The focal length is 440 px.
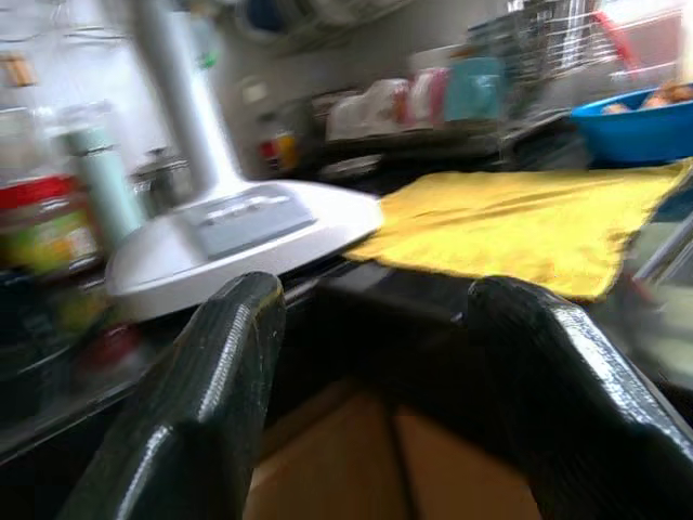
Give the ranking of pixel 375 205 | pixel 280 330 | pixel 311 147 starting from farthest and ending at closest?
pixel 311 147, pixel 375 205, pixel 280 330

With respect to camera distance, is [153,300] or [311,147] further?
[311,147]

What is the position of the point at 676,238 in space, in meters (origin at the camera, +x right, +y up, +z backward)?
(0.189, 0.012, -0.249)

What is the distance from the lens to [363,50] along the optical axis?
0.928m

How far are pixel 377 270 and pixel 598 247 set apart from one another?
0.140 metres

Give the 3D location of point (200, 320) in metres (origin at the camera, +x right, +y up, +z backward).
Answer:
(-0.024, -0.010, -0.071)

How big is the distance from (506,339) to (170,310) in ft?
0.888

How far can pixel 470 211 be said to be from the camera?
0.381m

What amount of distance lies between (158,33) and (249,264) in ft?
0.854

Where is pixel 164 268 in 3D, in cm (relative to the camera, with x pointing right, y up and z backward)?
(-13.4, -0.6, -31.8)

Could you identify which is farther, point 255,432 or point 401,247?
point 401,247

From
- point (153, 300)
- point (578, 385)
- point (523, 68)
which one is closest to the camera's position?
point (578, 385)

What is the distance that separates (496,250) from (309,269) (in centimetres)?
14.0

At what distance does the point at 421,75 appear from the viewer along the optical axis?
61.6 cm

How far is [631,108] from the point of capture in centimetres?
49.0

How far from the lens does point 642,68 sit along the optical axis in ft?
1.840

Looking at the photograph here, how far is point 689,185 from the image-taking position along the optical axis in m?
0.333

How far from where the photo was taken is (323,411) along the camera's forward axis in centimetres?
35.1

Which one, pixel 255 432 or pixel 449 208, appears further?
pixel 449 208

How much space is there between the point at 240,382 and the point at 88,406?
0.730ft

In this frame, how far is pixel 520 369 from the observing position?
74mm

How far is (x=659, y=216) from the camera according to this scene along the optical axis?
11.34 inches
